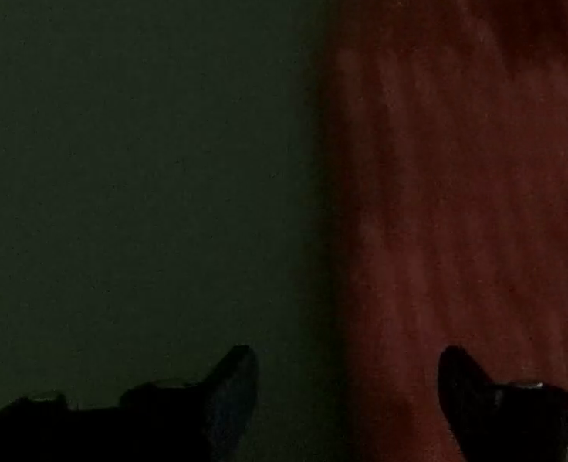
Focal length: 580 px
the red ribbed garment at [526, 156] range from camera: 19 cm
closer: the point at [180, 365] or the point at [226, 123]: the point at [180, 365]
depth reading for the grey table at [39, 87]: 20 cm
